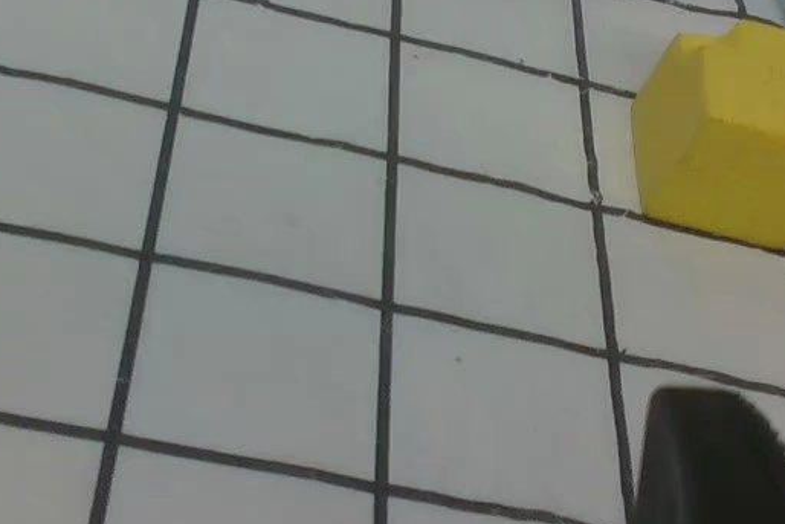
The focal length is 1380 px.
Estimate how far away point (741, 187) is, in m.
0.30
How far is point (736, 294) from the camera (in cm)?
30.1
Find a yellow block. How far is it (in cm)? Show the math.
Pixel: (743, 121)
Endpoints: (720, 234), (772, 26)
Size in the image = √((772 − 720)² + (234 − 26)²) = 214 px
Actual size ≈ 4.8 cm
Depth = focal length × actual size / size in the image = 1380 × 4.8 / 214 = 31.0 cm
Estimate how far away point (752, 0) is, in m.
0.37
